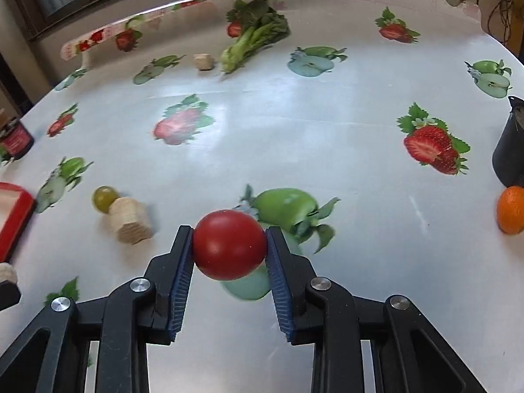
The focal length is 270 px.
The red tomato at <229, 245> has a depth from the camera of 4 inches.
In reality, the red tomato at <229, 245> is 1 inch wide.
